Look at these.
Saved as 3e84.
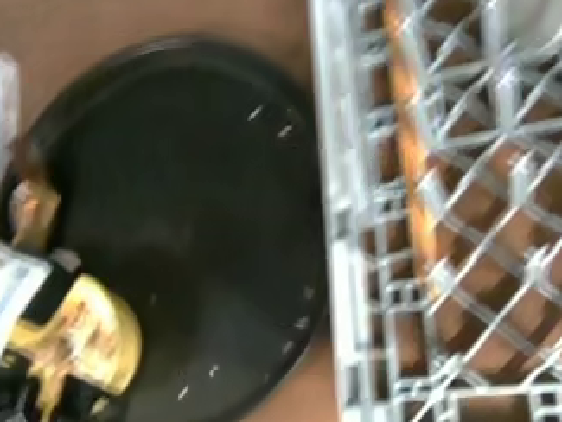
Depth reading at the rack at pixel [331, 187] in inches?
13.2 in.
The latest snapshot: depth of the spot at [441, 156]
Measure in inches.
16.1 in.
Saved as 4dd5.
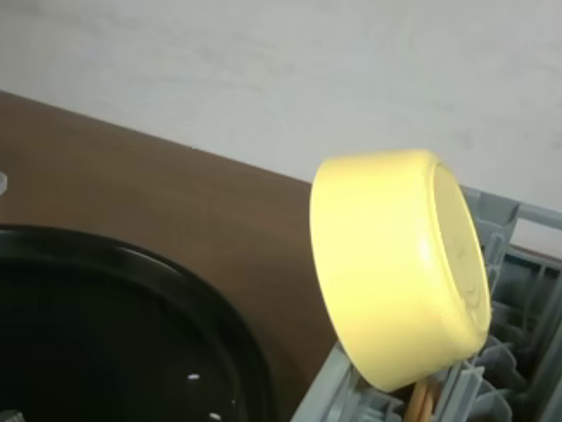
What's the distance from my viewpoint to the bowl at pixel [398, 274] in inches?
8.3 in.
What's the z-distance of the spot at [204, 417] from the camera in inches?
12.6 in.
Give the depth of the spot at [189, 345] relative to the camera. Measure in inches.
14.8 in.
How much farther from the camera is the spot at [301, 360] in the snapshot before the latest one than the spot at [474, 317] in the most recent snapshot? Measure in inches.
7.2 in.
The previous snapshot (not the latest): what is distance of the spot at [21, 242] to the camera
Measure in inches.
20.6 in.
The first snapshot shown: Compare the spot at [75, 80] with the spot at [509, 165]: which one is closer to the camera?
The spot at [509, 165].
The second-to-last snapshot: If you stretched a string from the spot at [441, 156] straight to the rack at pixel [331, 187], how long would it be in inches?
4.6 in.
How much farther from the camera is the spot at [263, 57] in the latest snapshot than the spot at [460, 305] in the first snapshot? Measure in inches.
10.4 in.
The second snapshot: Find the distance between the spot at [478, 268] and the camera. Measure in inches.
9.7 in.
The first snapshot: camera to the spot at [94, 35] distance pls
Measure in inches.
23.6 in.
